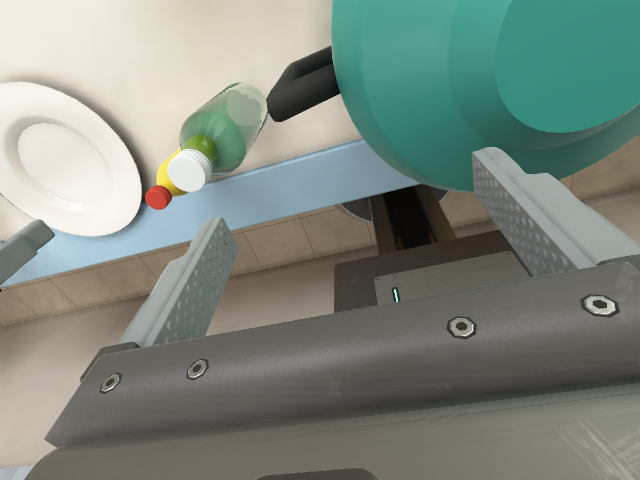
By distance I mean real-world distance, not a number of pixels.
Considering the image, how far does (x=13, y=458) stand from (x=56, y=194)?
4.552 ft

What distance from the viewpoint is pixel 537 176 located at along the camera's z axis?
10.7 centimetres

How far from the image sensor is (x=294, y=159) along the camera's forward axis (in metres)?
0.490

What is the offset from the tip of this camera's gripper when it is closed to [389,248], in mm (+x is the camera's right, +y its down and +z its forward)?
(180, 39, 772)

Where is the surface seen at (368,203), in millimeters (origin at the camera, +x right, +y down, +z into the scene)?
(181, -136, 1256)

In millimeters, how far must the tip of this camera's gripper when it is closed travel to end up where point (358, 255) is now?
1518

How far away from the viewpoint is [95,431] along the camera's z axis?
0.062 metres

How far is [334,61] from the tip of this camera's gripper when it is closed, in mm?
113

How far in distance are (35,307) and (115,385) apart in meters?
2.618

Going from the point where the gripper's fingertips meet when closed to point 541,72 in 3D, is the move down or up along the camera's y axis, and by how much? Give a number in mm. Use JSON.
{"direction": "up", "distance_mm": 57}

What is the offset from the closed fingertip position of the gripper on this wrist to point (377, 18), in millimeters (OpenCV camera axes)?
(18, -96, 18)

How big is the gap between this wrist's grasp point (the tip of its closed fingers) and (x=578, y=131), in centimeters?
11.9

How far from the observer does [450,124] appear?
0.181m

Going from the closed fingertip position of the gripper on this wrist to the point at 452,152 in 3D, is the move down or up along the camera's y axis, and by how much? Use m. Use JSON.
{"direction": "up", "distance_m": 0.036}

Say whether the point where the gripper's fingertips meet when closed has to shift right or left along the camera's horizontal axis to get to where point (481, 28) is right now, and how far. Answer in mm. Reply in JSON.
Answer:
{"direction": "right", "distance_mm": 58}

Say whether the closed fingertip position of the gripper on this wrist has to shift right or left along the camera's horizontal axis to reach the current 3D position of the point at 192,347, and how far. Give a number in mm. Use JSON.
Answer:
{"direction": "left", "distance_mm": 38}

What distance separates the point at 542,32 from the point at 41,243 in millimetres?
393

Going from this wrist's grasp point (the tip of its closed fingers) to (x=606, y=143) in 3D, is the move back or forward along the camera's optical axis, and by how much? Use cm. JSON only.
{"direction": "forward", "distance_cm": 4.2}

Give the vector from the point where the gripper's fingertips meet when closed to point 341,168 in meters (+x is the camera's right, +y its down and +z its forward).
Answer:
(0.021, -0.089, 0.341)

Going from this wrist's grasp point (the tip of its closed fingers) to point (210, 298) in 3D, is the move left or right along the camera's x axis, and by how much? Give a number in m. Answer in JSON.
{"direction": "left", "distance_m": 0.054}
